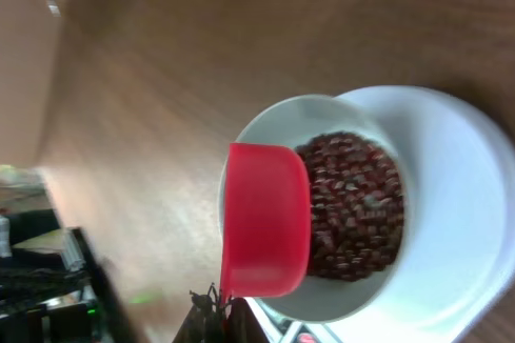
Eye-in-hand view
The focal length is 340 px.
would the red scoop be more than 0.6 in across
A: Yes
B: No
A
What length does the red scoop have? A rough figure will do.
2 in.
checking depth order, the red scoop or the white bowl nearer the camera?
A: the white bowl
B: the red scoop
B
